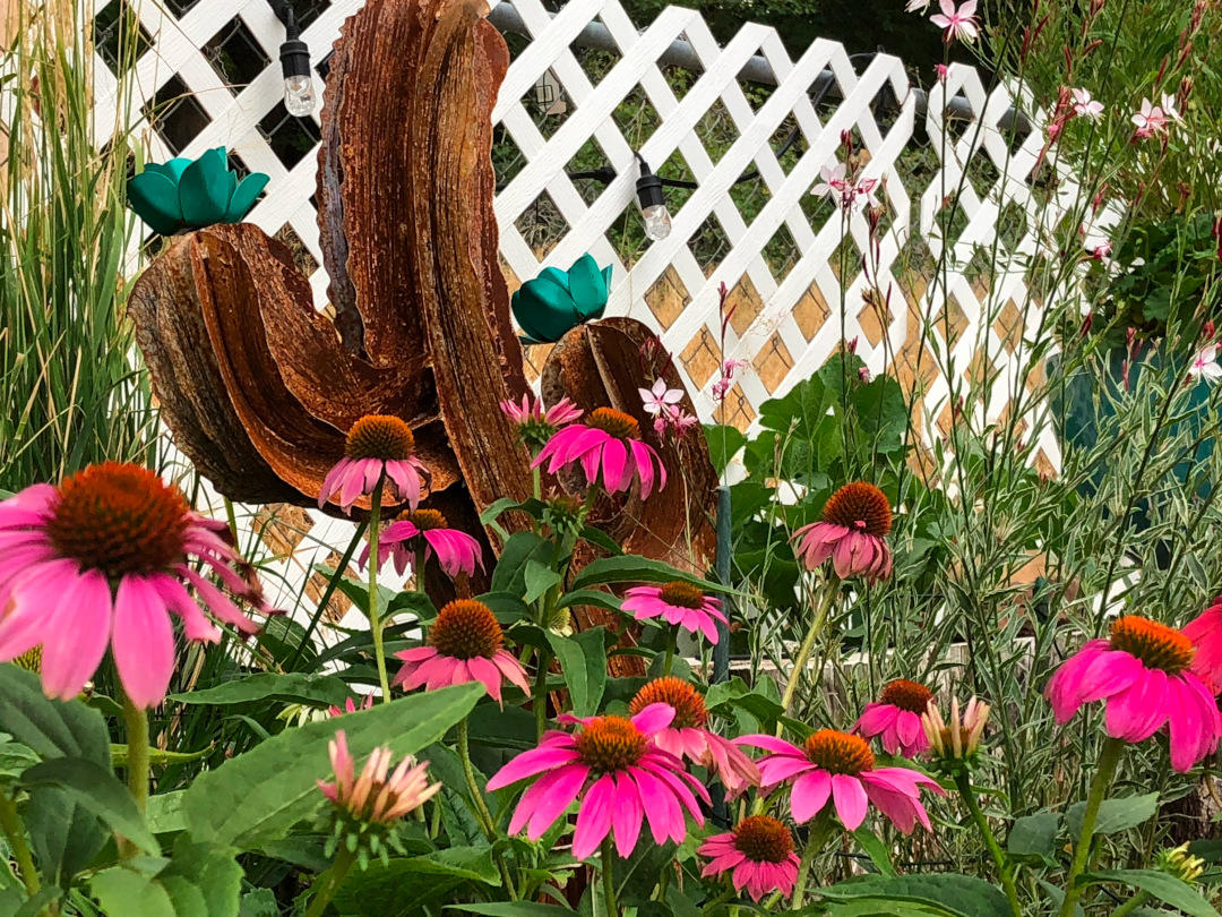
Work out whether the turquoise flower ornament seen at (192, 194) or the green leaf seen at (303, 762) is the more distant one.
turquoise flower ornament
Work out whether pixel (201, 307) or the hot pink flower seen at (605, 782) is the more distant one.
pixel (201, 307)
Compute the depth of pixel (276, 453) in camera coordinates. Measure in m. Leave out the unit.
1.25
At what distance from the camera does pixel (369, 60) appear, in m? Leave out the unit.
1.36
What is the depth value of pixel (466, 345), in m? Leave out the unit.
1.34
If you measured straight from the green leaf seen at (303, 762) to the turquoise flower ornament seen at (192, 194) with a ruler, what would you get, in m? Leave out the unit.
0.80
